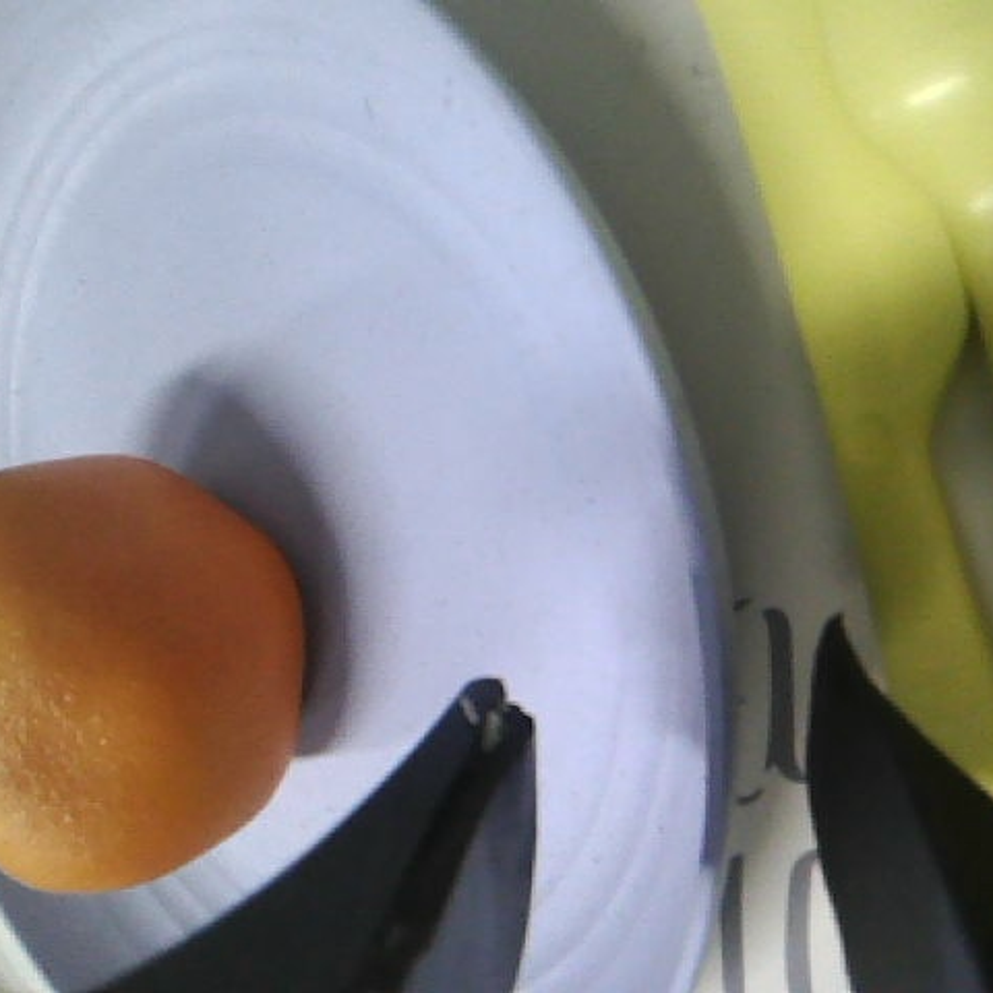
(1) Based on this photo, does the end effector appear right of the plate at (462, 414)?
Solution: Yes.
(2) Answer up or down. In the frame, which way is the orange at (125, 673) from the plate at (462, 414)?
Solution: Down.
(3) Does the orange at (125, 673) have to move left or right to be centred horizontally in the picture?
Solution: Right.
